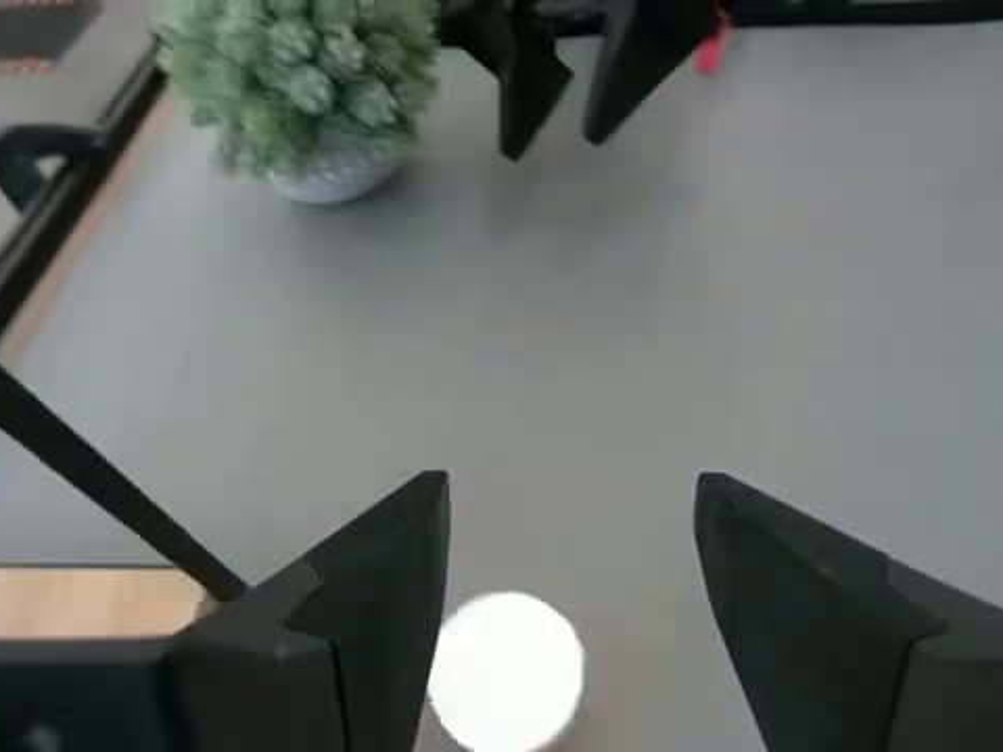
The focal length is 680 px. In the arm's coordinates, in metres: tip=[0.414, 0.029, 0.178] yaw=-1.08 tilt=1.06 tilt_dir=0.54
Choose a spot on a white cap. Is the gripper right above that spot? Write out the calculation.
White cap: at (508, 669)
Going straight down, the gripper lands at: (583, 691)
Error right in the image ≈ -0.020 m
Error up in the image ≈ 0.006 m
Image right, in the arm's axes = (cos(yaw), sin(yaw)) = (cos(-1.08), sin(-1.08)) = (0.471, -0.882)
Image up, in the arm's axes = (-sin(yaw), cos(yaw)) = (0.882, 0.471)
Move = error right · image right + error up · image up = -0.020 · (0.471, -0.882) + 0.006 · (0.882, 0.471) = (-0.004, 0.020) m
New position = tip + move = (0.414, 0.029) + (-0.004, 0.020) = (0.410, 0.049) m
Length of the move = √((-0.004)² + 0.020²) = 0.02040 m
Lined up (within 0.02 m)? 0.02040 ≥ 0.02, so no
